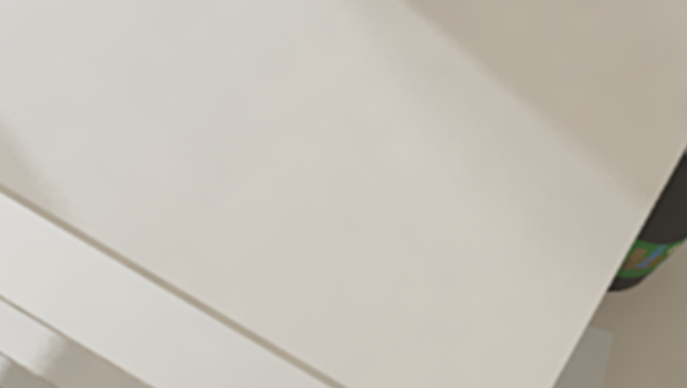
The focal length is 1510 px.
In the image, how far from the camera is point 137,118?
0.394m

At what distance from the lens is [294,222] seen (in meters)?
0.388

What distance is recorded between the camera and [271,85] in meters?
0.399

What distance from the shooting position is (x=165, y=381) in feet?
1.861

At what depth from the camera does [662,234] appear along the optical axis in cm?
87.7
